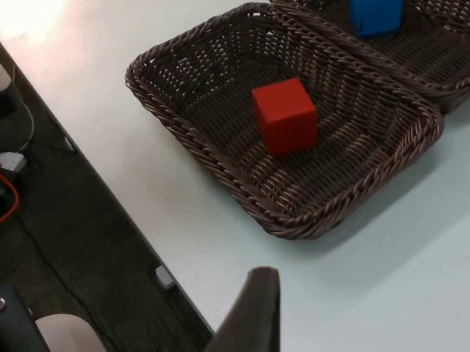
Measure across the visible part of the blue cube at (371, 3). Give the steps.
Physical size ~ 6.0 cm
Edges: (350, 5), (403, 2)
Apparent size = sqrt((403 - 350)**2 + (5 - 2)**2) = 53 px
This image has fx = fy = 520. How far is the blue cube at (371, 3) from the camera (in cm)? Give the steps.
Distance = focal length * physical size / apparent size = 520 * 6.0 / 53 = 58.9 cm
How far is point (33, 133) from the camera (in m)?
1.639
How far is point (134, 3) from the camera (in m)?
0.741
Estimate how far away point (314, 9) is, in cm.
66.7
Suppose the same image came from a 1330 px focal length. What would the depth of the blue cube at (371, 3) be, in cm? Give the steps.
Distance = focal length * physical size / apparent size = 1330 * 6.0 / 53 = 150.6 cm
